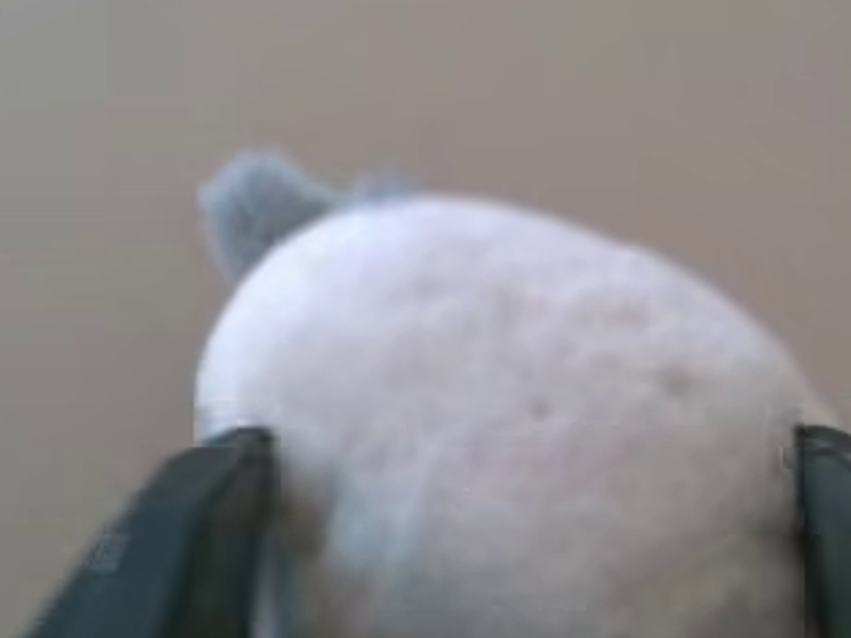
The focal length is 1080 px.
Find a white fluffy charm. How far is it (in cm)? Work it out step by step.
Position in the image: (538, 620)
Edges: (282, 502), (793, 543)
Apparent span = √((793 - 282)² + (543 - 502)²) = 513 px
Real span ≈ 5.9 cm
Depth = focal length × real span / apparent span = 1080 × 5.9 / 513 = 12.4 cm
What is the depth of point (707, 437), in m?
0.125
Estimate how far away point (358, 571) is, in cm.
12.0
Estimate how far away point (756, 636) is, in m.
0.120
